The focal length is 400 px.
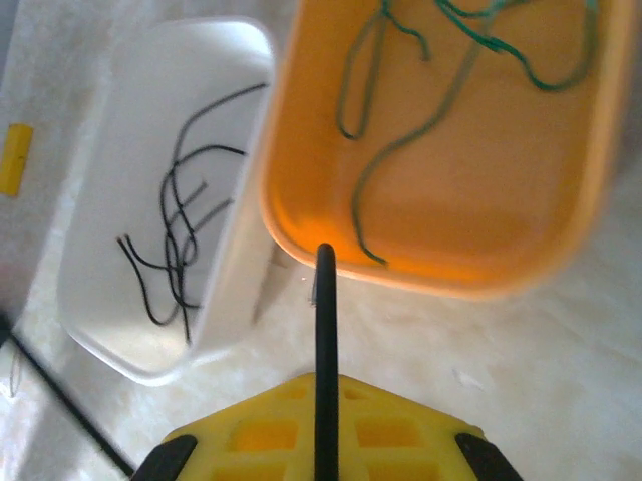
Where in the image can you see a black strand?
[187, 230]

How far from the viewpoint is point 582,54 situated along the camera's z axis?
0.209 m

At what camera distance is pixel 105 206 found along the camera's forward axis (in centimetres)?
32.0

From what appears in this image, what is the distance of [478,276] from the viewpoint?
219mm

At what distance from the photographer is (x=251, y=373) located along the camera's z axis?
0.285 meters

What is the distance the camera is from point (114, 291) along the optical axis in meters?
0.332

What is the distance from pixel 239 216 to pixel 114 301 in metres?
0.173

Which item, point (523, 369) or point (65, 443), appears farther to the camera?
point (65, 443)

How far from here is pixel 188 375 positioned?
1.024 ft

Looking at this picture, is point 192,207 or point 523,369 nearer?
point 523,369

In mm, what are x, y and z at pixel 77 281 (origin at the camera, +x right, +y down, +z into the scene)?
(-191, 28, 306)

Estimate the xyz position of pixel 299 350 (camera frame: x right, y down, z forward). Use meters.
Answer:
(-0.015, 0.072, 0.269)

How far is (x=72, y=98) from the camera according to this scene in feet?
1.515

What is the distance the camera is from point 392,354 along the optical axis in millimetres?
239

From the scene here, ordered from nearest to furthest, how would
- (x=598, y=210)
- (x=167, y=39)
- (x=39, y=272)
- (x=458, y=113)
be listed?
1. (x=598, y=210)
2. (x=458, y=113)
3. (x=167, y=39)
4. (x=39, y=272)

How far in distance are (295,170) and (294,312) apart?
3.91 inches

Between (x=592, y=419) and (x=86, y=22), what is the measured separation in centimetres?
61.6

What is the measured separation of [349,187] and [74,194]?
33.3 centimetres
